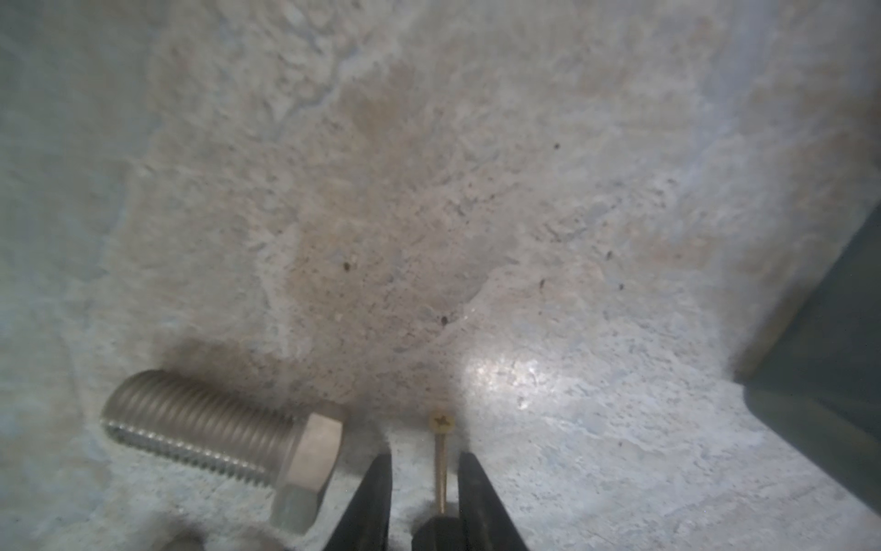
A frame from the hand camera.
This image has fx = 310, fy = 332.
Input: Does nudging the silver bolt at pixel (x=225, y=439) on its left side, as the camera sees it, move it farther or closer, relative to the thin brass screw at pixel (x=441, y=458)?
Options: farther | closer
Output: closer
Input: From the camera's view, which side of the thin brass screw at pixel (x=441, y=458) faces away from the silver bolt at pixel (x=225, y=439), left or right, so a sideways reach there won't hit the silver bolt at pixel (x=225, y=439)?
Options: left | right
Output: right
